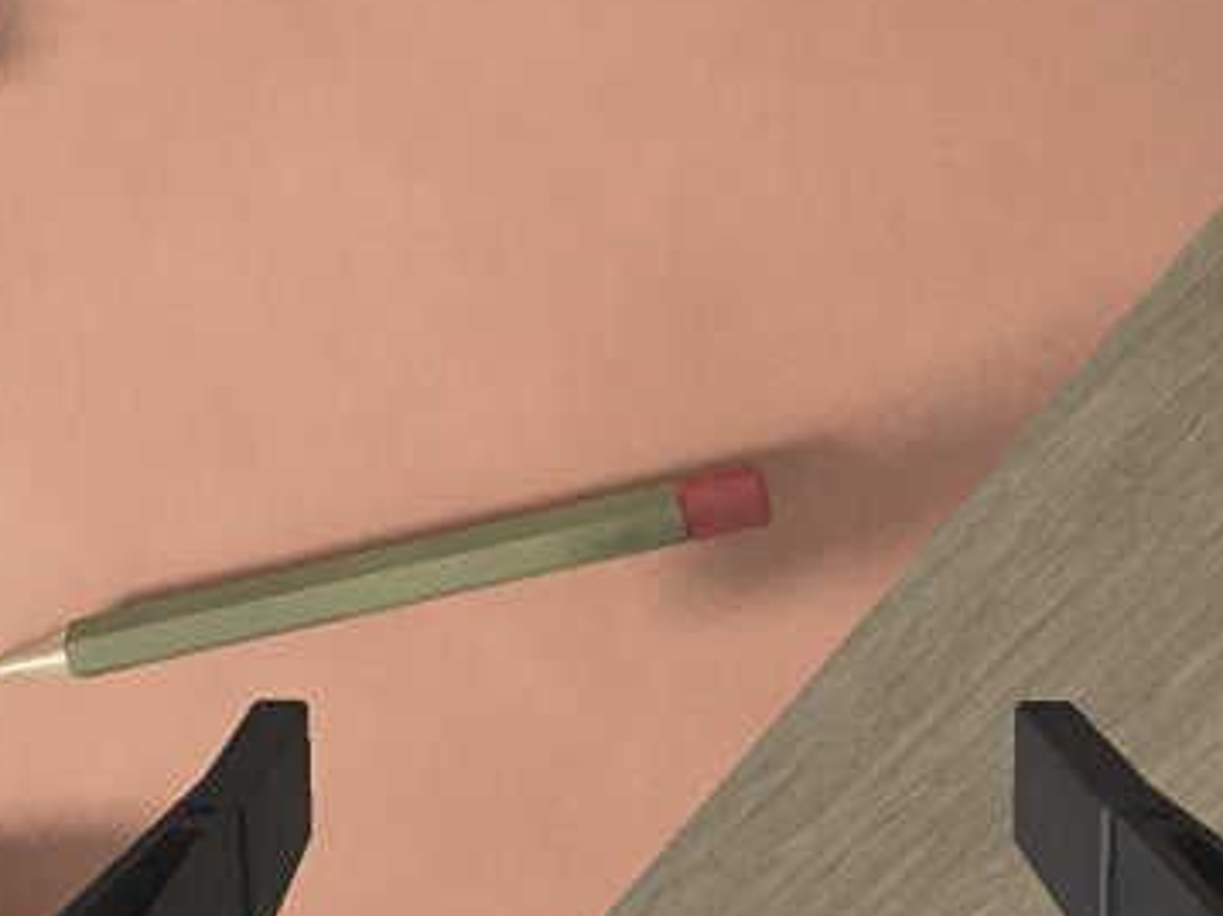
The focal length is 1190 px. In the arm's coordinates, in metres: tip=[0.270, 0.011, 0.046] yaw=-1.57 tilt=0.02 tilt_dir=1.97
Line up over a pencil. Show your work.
Pencil: pixel (394, 575)
Spot straight below the gripper: (650, 667)
Gap right in the image ≈ -0.038 m
Gap up in the image ≈ 0.017 m
Image right, in the arm's axes = (cos(yaw), sin(yaw)) = (cos(-1.57), sin(-1.57)) = (0.001, -1.000)
Image up, in the arm's axes = (-sin(yaw), cos(yaw)) = (1.000, 0.001)
Move = gap right * image right + gap up * image up = -0.038 * (0.001, -1.000) + 0.017 * (1.000, 0.001) = (0.017, 0.038) m
Goal = tip + move = (0.270, 0.011) + (0.017, 0.038) = (0.287, 0.049) m
Length of the move = sqrt(0.017^2 + 0.038^2) = 0.042 m
Lined up before moving (within 0.02 m)? 0.042 >= 0.02, so no
